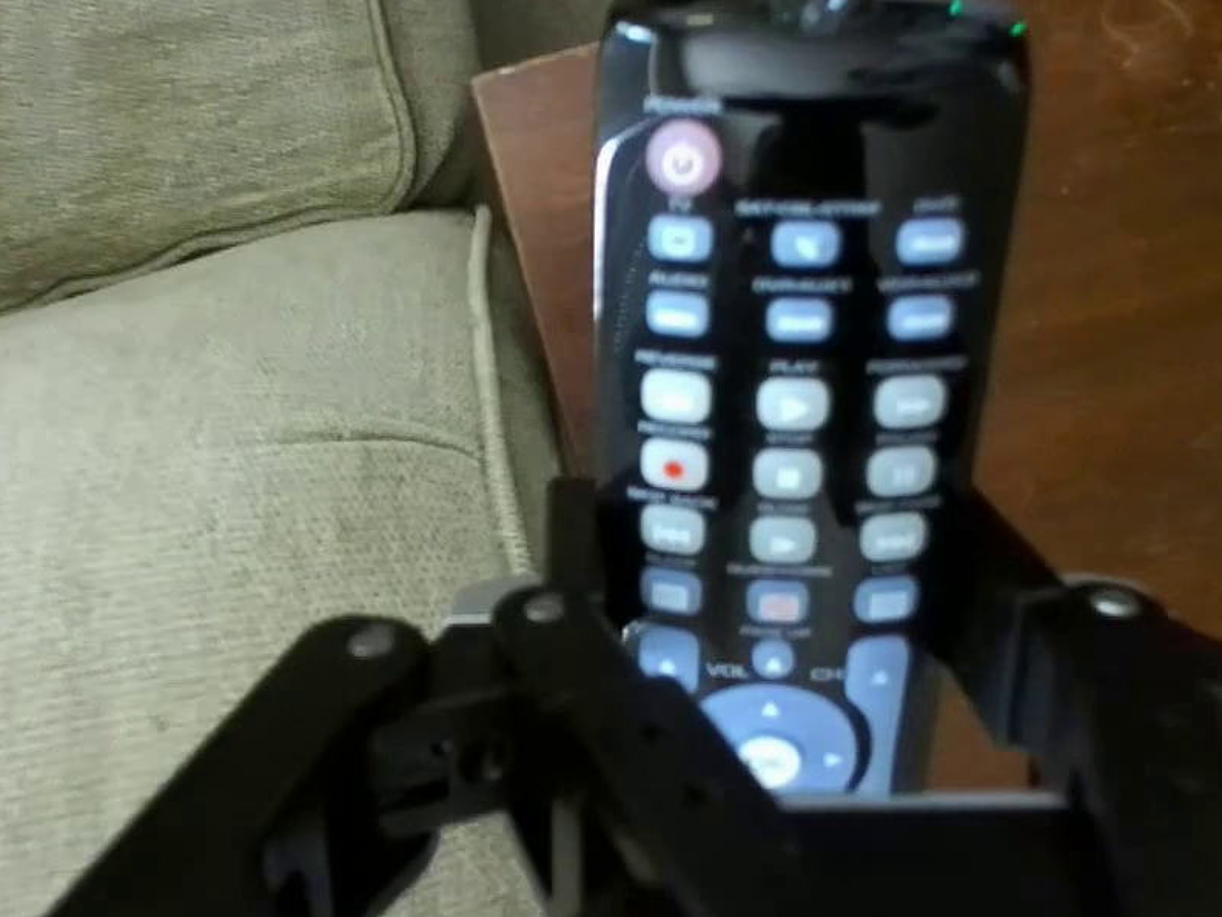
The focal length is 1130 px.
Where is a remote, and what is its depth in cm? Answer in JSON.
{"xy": [815, 80], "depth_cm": 13.0}
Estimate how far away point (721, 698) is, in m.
0.159
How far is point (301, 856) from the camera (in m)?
0.093
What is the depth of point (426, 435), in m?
0.368
